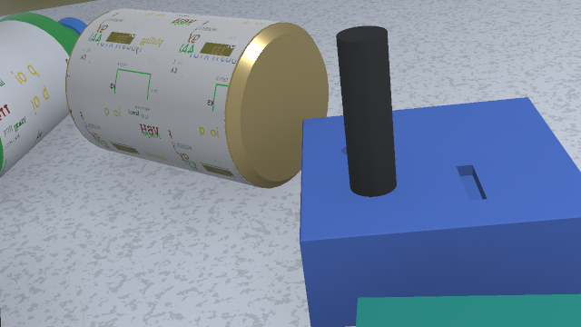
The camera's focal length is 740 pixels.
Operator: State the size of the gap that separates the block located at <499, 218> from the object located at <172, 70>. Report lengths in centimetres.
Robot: 1.1
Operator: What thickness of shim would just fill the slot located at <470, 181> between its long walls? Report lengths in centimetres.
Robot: 0.6
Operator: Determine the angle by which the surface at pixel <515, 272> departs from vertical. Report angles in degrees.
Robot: 0
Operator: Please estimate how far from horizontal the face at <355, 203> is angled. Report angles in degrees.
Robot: 0
